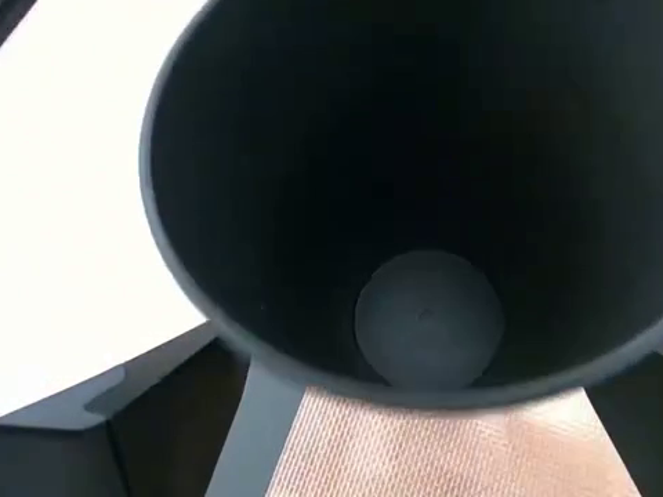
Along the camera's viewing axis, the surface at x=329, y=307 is 5.4 inches out.
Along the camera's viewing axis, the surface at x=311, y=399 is 6.8 inches out.
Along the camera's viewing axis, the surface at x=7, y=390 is 7.9 inches out.
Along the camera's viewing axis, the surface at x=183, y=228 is 2.7 inches out.
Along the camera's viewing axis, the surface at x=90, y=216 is 9.0 inches out.
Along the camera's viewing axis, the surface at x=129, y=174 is 9.2 inches out.
